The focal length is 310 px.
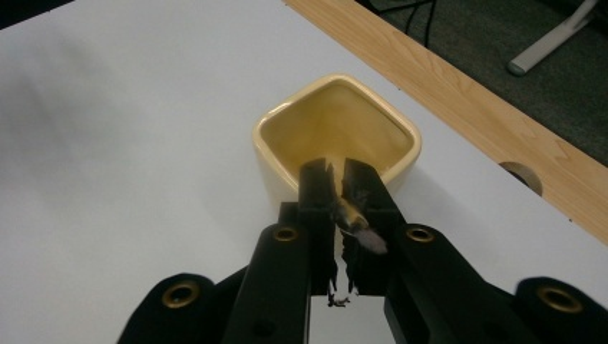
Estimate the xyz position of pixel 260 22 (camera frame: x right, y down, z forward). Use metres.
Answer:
(-0.056, -0.193, 0.401)

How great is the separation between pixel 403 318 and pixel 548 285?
28 mm

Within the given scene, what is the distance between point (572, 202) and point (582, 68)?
131.4 centimetres

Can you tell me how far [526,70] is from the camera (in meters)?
1.181

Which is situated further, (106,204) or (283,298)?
(106,204)

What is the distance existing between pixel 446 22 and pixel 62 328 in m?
1.592

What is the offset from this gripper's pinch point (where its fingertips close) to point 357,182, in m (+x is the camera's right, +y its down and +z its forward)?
(0.008, -0.003, -0.016)

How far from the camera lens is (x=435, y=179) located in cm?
29.4

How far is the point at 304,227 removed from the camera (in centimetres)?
8.1

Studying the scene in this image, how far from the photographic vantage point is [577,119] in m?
1.116

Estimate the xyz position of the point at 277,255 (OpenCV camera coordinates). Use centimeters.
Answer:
(-0.5, 1.8, 6.6)

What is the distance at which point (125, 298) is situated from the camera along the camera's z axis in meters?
0.248

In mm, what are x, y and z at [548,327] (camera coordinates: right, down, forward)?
(41, 26, 52)

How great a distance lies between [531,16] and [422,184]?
1560mm

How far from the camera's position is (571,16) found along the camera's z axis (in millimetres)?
1270

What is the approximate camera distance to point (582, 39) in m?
1.289

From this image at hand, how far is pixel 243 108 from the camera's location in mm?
336

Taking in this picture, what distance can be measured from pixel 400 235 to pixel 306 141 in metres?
0.187

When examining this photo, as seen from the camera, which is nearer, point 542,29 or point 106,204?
point 106,204

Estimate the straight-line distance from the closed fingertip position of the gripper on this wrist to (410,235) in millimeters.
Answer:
43

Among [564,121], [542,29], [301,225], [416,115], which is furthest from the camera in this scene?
[542,29]

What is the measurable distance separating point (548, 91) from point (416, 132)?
1.344 metres

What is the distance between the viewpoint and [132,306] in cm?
24.6

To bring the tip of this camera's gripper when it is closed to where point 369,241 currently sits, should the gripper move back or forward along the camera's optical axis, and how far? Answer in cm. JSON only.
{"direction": "back", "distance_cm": 3.7}

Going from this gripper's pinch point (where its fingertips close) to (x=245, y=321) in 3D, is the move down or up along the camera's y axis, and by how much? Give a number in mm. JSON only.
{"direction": "down", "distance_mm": 18}

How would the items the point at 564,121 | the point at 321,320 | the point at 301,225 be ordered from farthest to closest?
the point at 564,121 > the point at 321,320 > the point at 301,225

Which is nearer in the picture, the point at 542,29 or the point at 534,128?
the point at 534,128
